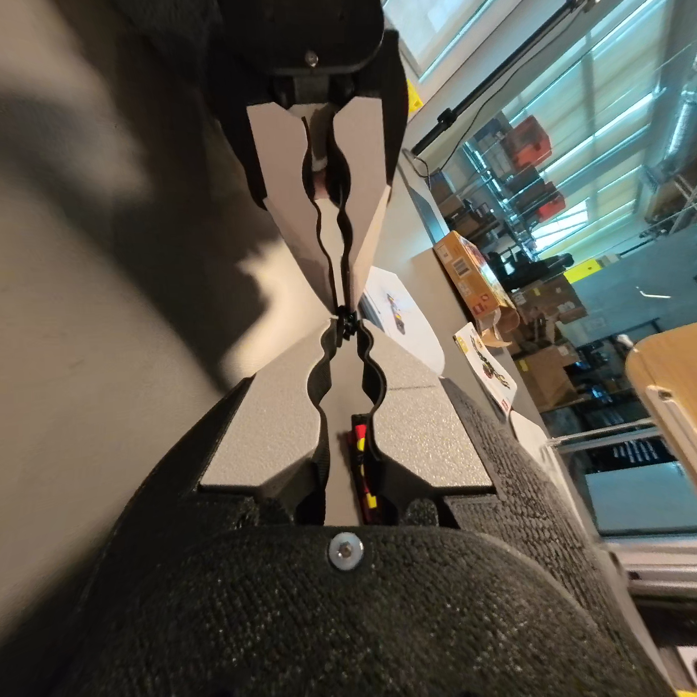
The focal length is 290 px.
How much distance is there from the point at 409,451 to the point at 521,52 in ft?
3.224

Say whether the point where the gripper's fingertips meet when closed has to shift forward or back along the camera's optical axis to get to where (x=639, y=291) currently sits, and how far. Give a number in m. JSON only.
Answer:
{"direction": "forward", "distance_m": 4.545}

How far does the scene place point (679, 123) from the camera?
11.756ft

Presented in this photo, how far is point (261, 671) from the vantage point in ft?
0.126

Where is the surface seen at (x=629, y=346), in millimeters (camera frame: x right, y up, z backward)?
(3965, 23, -4124)

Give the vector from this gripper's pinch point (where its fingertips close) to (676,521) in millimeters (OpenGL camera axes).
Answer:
(3242, -1723, -2737)

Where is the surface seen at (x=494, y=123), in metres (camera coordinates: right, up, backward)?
(1.546, 2.384, -3.095)

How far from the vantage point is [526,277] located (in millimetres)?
3699

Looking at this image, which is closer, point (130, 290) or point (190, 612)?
point (190, 612)

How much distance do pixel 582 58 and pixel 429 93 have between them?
5.994 feet

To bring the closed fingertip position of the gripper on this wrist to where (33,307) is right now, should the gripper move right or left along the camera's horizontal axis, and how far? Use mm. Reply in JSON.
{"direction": "left", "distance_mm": 116}

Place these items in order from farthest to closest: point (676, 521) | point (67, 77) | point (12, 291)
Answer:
1. point (676, 521)
2. point (67, 77)
3. point (12, 291)

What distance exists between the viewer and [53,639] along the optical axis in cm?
8.1

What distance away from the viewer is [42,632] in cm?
8.0

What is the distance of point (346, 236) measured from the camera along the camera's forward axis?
0.150 m

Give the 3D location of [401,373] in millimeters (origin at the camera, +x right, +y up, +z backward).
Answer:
(18, -8, -97)

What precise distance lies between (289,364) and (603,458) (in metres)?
5.758

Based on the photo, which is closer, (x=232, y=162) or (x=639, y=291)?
(x=232, y=162)

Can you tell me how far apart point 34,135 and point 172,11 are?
0.464 ft

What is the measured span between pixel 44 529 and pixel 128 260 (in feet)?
0.361

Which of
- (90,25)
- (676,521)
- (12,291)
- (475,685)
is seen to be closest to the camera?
(475,685)

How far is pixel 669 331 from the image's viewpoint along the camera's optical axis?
14.88 inches

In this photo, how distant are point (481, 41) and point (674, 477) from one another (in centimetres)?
490.2

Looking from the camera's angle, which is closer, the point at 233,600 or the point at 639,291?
the point at 233,600

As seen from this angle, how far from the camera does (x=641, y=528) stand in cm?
299.8

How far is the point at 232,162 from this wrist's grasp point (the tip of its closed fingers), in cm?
17.7

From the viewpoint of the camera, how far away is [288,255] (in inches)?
9.01
